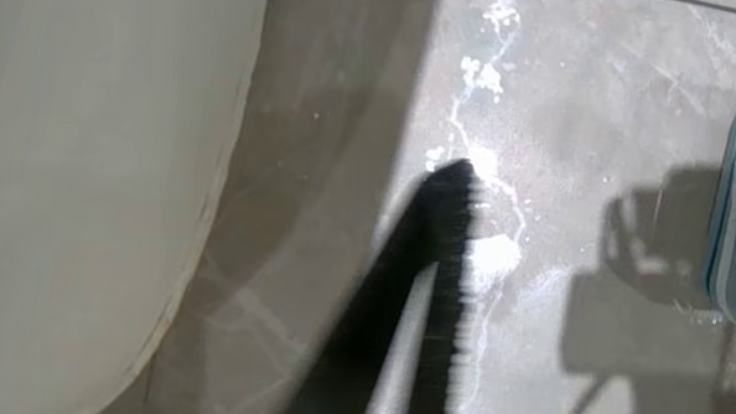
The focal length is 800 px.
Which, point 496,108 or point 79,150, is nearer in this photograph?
point 79,150

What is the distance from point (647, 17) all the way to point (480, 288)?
161 millimetres

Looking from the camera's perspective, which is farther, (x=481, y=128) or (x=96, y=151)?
(x=481, y=128)

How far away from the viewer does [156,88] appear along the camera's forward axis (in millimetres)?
352

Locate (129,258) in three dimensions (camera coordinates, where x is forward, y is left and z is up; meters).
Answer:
(0.381, 0.103, -0.023)

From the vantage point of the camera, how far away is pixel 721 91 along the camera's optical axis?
0.375 m

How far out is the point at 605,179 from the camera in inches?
15.39

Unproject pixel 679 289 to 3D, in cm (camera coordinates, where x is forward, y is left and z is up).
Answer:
(38.4, -15.7, -4.2)

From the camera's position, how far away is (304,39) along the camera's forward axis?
425 millimetres

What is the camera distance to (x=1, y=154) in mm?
276

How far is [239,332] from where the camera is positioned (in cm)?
44.3

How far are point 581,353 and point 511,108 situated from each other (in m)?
0.131

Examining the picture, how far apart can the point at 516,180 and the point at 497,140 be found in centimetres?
2.2

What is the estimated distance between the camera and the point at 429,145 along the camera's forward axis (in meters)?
0.411

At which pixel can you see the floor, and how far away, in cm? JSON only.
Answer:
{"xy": [602, 34], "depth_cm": 38.8}

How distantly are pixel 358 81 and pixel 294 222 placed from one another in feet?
0.265

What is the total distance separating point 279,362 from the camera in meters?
0.438
